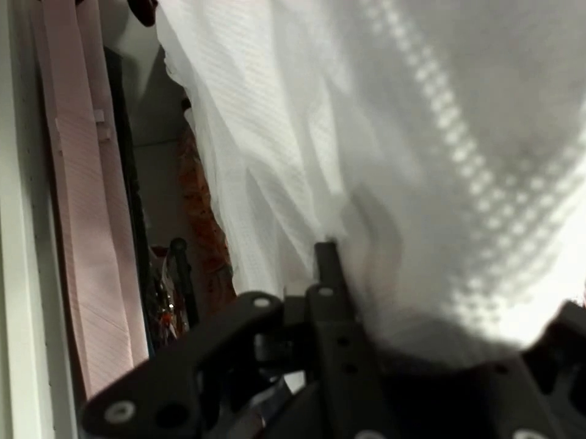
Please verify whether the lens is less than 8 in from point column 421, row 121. yep
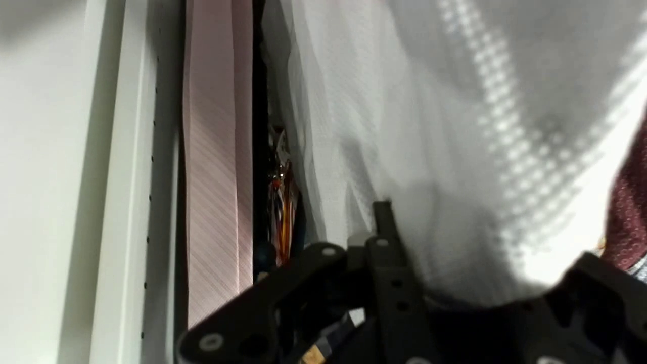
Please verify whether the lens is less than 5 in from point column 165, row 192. nope
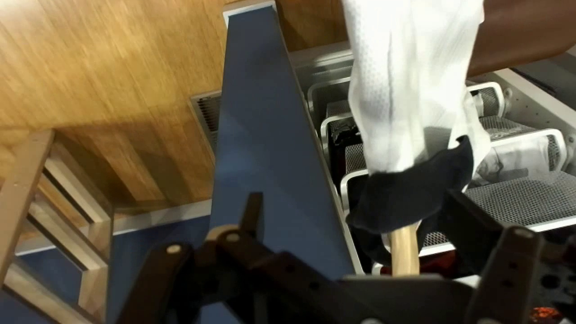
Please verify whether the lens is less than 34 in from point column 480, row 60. yep
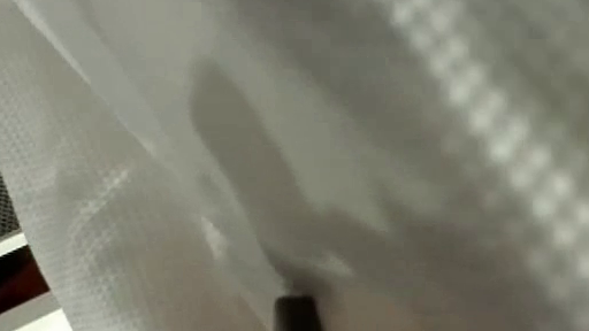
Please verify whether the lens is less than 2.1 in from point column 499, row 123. nope
